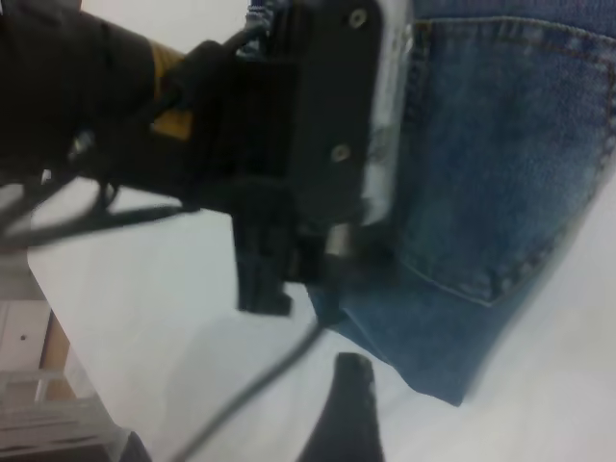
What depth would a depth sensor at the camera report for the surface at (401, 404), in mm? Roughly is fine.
342 millimetres

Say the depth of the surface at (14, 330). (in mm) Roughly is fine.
2771 millimetres

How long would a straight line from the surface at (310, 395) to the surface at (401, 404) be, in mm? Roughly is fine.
80 millimetres

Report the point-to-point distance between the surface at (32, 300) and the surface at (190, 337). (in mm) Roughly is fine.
2594 millimetres

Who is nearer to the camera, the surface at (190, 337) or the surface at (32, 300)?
The surface at (190, 337)

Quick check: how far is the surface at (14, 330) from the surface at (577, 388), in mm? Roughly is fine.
2927 millimetres

